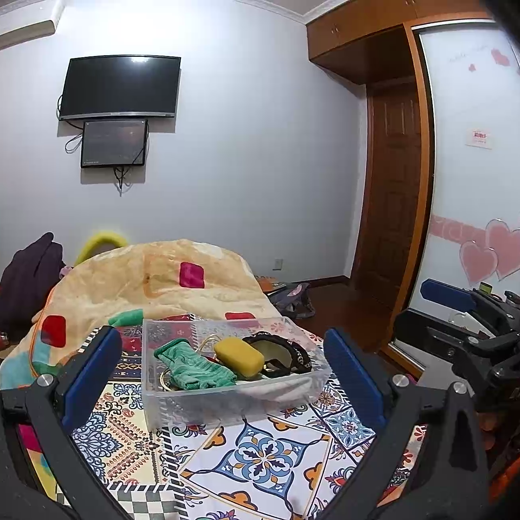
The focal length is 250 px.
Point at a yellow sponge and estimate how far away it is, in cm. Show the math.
Pixel: (238, 357)
Edges: (229, 368), (249, 344)
Span in the image = √((249 − 229)² + (368 − 344)²) = 31 px
Actual span ≈ 4.0 cm
Distance from the camera = focal length × actual span / span in the image = 250 × 4.0 / 31 = 32.3 cm
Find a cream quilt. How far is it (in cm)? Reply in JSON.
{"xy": [159, 280], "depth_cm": 74.3}
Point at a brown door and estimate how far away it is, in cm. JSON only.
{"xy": [391, 192], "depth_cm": 168.4}
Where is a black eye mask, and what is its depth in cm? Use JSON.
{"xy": [279, 354], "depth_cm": 33.0}
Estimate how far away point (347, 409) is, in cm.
29.1
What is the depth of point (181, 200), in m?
1.539
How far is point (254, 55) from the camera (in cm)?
135.5
